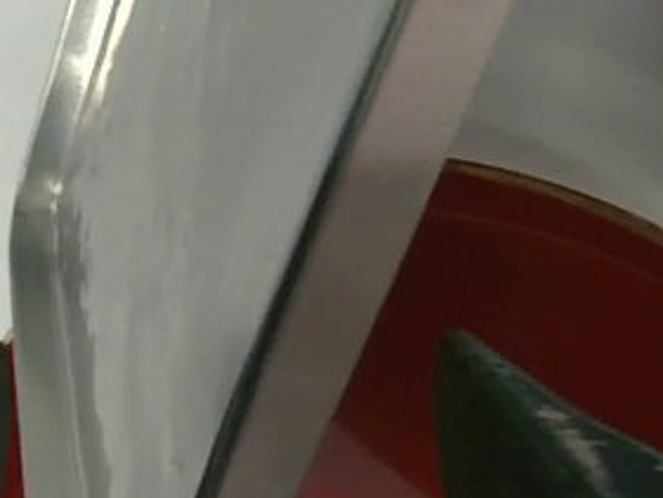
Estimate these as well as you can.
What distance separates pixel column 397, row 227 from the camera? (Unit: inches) It's roughly 3.7 in from the lens.
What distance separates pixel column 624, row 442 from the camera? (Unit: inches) It's roughly 4.2 in from the lens.
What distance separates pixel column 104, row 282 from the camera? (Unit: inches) It's roughly 9.6 in from the lens.
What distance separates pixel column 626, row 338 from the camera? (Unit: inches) It's roughly 8.0 in from the lens.
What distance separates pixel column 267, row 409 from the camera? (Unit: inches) It's roughly 4.0 in from the lens.
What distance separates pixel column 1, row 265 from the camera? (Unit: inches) It's roughly 12.8 in from the lens.
